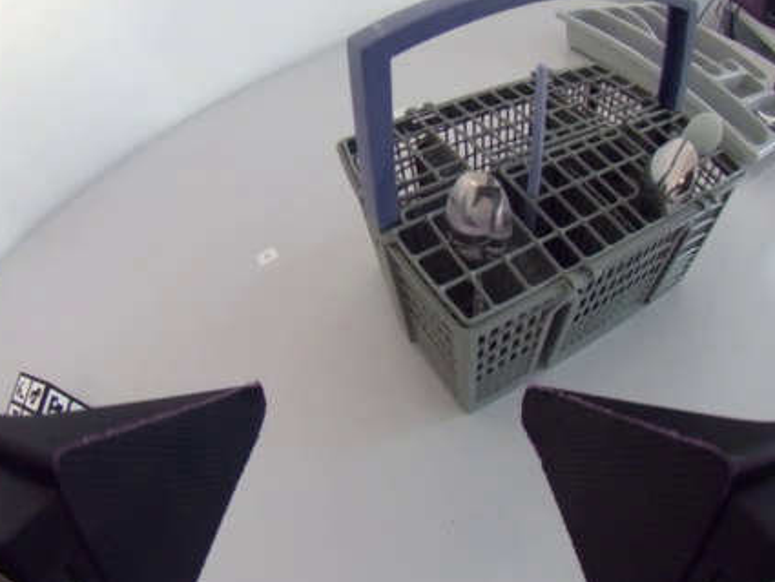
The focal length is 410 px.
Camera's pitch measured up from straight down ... 35 degrees
